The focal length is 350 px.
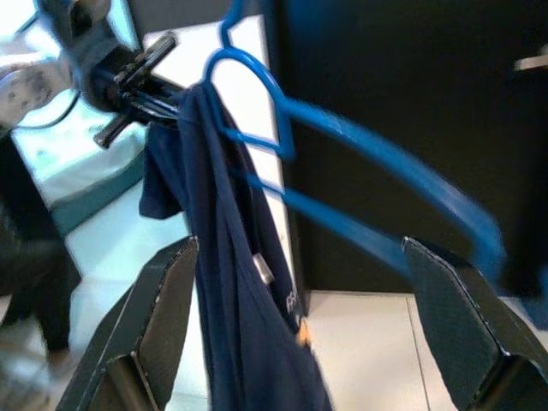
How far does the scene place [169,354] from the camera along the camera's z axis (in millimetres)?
81

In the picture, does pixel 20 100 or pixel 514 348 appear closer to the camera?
pixel 514 348

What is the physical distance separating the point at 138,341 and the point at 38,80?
31.0 centimetres

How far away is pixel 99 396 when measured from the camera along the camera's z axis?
0.063 metres

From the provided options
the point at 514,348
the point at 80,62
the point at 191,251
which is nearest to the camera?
the point at 514,348

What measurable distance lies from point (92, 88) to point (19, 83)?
0.060m

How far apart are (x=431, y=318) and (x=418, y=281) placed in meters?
0.013

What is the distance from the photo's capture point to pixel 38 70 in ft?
0.940

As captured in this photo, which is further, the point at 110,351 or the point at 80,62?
the point at 80,62

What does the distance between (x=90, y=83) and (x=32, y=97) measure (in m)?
0.061

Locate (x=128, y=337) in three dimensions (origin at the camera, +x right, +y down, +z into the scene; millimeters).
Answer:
(-29, 28, 69)

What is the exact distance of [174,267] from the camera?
0.296 feet

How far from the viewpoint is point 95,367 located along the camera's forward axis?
0.066m

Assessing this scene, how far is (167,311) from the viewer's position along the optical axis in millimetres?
81

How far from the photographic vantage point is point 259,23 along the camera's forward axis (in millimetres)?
819

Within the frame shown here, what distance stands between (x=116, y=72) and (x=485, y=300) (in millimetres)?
291

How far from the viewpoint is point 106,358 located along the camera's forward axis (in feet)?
0.214

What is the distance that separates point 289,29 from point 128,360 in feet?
2.942

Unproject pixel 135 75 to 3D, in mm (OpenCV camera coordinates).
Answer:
(-110, -98, 274)

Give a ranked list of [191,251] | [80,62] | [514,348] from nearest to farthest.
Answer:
[514,348]
[191,251]
[80,62]

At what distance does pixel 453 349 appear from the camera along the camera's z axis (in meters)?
0.081

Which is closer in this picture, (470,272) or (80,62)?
(470,272)

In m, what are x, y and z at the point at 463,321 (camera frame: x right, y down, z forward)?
(0.042, 0.027, 0.078)
